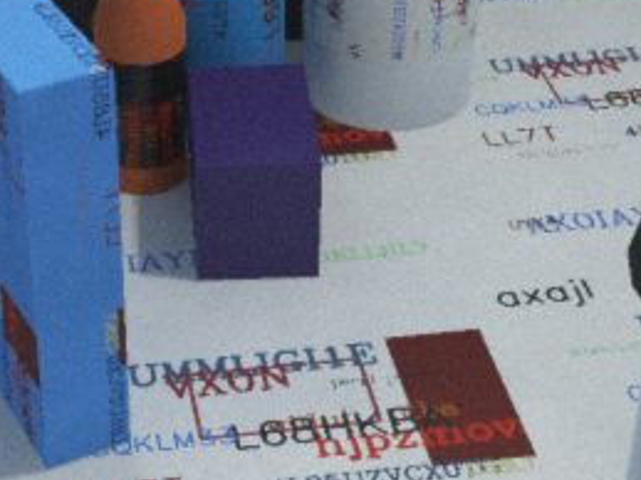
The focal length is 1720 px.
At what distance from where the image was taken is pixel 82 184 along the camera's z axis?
1.980 feet

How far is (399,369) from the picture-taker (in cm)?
72.8

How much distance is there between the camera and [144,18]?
77.1 cm

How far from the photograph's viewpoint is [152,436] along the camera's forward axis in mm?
689

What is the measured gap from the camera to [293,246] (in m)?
0.764

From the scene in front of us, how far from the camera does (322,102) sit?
88.2 centimetres

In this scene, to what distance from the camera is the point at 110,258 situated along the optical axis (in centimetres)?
62.9
